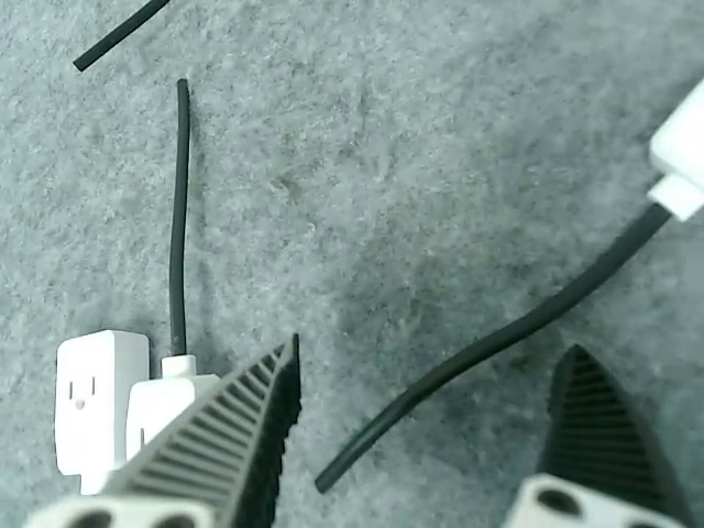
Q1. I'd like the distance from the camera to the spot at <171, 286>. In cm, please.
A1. Its depth is about 16.4 centimetres.

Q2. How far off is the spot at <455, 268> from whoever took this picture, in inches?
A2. 5.5 inches or so.

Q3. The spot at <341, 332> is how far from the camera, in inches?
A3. 5.8 inches or so.

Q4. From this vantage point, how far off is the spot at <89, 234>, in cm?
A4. Around 19.4 centimetres.

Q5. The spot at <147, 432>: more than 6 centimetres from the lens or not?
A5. yes

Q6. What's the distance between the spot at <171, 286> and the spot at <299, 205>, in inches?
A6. It comes to 2.0 inches.

